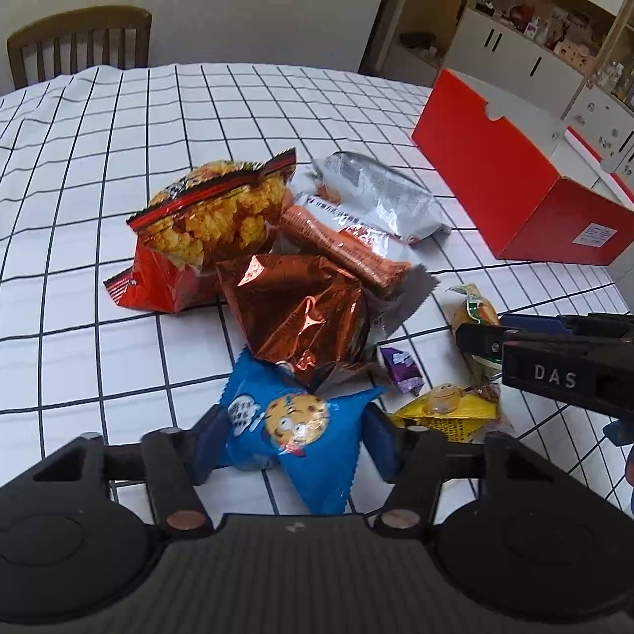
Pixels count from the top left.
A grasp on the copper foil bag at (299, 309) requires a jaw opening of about 0.058 meters.
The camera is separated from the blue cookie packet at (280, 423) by 0.142 meters.
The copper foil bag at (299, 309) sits 0.171 meters from the camera.
